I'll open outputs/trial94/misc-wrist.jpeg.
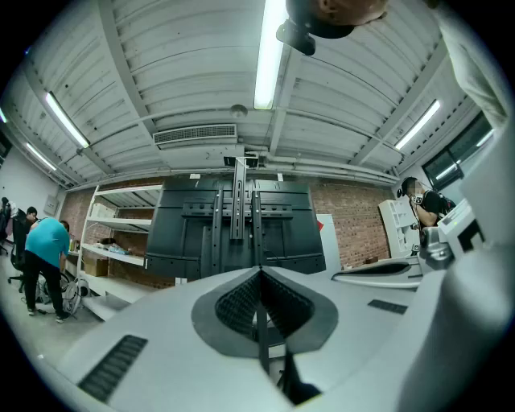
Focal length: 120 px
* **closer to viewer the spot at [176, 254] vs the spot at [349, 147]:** the spot at [176, 254]
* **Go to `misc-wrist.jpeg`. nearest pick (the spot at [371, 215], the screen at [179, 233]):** the screen at [179, 233]
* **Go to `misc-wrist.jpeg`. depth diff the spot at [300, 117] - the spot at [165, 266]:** 93.9 cm
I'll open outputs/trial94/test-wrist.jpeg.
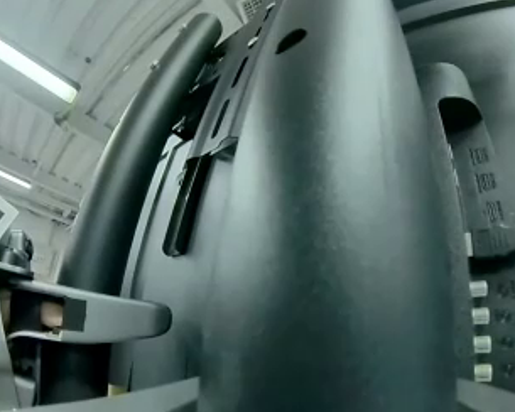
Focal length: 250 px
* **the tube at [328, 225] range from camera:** 6.0 cm
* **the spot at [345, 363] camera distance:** 4.5 cm
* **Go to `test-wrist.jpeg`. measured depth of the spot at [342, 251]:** 5.6 cm
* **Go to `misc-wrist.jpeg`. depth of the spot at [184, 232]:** 65.8 cm
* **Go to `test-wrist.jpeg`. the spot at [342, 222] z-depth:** 5.9 cm
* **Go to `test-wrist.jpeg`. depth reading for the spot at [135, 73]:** 207.9 cm
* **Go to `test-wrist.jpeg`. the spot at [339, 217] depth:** 6.0 cm
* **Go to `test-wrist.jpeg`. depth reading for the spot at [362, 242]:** 5.6 cm
